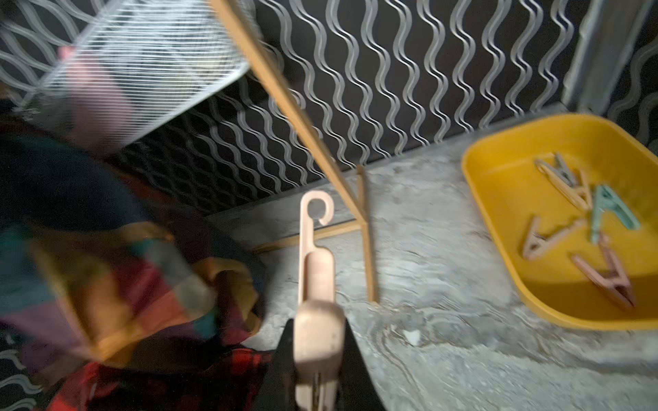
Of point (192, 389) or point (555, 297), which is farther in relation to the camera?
point (192, 389)

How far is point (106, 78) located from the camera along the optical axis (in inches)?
11.59

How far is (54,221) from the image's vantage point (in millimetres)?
205

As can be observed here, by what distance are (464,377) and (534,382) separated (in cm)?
6.4

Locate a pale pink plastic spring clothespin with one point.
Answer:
[316,281]

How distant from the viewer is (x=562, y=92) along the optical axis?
1.324ft

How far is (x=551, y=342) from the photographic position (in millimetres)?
251

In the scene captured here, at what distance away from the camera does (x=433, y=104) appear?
1.427 feet

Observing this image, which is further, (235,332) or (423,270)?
(235,332)

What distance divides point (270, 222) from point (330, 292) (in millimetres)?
502

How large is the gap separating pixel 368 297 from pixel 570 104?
1.555 ft

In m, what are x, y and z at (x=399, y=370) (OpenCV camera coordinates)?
(0.103, 0.203, 0.298)

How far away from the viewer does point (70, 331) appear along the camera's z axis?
187 mm

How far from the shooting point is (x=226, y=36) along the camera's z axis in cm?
25.1

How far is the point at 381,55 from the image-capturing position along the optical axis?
15.00 inches

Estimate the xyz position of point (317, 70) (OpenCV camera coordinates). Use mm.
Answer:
(-5, -217, 404)

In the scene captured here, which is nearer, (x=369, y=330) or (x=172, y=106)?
(x=172, y=106)

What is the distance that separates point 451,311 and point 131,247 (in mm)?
383

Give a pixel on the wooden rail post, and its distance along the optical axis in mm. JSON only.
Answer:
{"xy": [285, 100], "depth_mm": 226}
